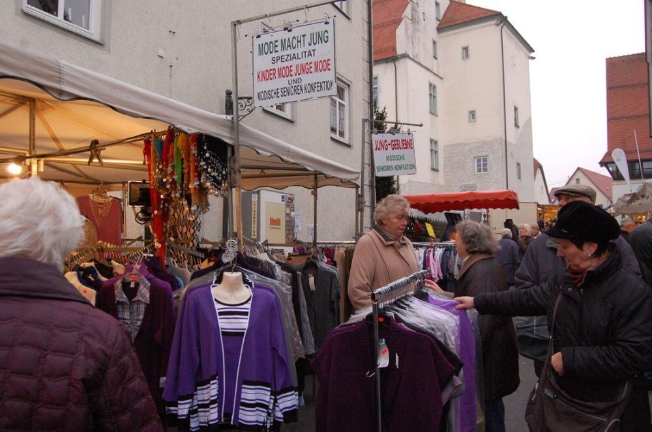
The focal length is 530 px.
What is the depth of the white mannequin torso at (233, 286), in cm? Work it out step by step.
Edge pixels: (211, 289), (250, 289)
Actual size ≈ 26.5 cm
Size in pixels = 250 - 211 = 39 px
Distance from the camera = focal length × actual size / size in pixels = 530 × 26.5 / 39 = 360.1 cm
